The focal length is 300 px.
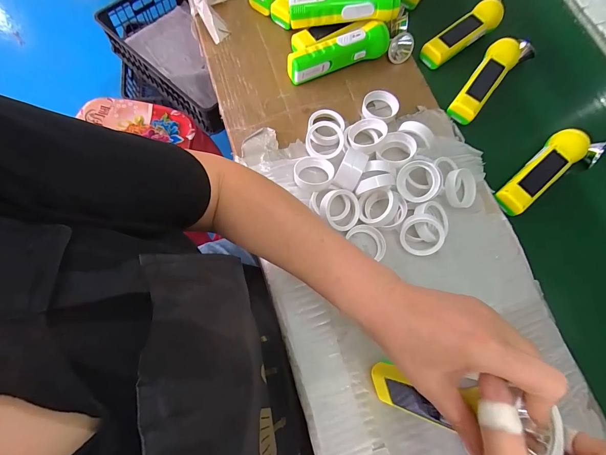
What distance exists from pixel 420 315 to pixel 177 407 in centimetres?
16.7

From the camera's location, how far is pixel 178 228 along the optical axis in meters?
0.251

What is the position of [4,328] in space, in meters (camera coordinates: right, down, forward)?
(-0.115, 0.039, 0.117)

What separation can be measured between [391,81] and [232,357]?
0.463 m

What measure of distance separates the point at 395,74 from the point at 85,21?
1.436m

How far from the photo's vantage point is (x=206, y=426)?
17.5 cm

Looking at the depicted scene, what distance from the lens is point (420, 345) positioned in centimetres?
21.6

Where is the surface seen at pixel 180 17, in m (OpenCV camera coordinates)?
(-0.433, -0.743, 1.076)

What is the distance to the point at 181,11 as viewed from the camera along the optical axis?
108.5cm

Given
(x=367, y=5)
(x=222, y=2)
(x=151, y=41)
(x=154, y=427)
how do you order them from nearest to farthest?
(x=154, y=427) < (x=367, y=5) < (x=222, y=2) < (x=151, y=41)

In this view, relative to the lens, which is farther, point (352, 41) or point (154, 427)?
point (352, 41)

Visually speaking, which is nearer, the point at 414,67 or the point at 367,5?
the point at 367,5

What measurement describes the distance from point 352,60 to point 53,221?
0.444 m

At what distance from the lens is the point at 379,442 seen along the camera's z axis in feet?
1.078

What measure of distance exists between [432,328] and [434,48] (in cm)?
44.4

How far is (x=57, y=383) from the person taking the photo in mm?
128

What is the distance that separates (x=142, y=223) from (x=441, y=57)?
19.24 inches

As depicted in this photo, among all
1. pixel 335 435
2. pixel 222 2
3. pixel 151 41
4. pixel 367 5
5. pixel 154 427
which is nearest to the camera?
pixel 154 427

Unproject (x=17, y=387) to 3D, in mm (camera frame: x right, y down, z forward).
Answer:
(-115, 64, 122)

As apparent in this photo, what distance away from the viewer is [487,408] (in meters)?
0.194

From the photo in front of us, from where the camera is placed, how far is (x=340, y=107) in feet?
1.517

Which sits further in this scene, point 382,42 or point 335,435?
point 382,42

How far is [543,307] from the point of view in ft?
1.237
